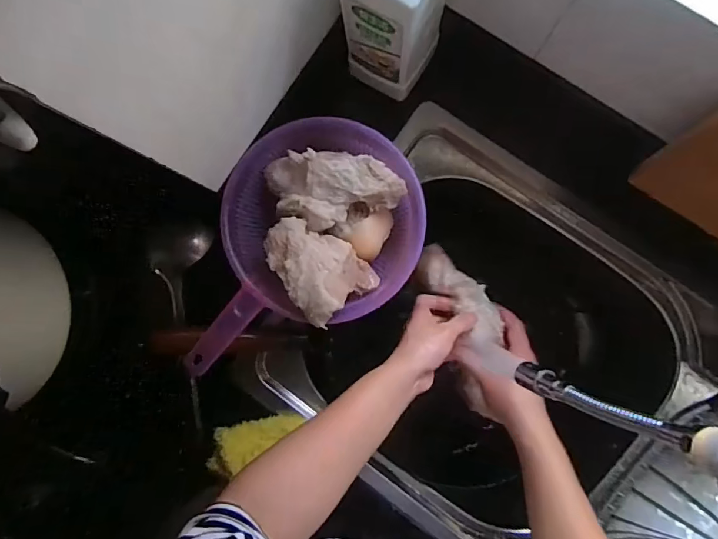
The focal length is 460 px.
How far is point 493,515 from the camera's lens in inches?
22.72

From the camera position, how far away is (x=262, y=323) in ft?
1.782

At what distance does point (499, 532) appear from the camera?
0.545m

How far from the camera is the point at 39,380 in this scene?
1.382ft

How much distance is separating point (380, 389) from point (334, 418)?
52 mm

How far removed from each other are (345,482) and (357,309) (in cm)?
16.3

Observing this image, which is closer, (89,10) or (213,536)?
(213,536)

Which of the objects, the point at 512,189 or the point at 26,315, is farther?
the point at 512,189

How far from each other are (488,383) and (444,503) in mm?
169

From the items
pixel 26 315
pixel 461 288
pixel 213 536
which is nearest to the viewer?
pixel 213 536

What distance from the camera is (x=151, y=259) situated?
0.498 meters

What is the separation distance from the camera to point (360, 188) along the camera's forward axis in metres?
0.453

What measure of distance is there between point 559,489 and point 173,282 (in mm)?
444

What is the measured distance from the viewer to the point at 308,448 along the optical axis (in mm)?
416

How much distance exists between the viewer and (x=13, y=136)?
0.724 ft

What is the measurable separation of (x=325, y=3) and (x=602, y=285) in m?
0.482

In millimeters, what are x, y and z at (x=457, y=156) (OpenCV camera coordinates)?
(116, -134, 554)

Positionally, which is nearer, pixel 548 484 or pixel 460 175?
pixel 548 484

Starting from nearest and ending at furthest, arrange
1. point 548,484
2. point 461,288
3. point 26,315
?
point 26,315, point 548,484, point 461,288

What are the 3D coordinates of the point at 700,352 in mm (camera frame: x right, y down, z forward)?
(363, 89, 526)

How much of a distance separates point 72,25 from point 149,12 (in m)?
0.079

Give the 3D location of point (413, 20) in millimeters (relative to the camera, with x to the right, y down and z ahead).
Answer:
(43, -200, 372)

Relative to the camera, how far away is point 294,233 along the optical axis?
1.484 feet
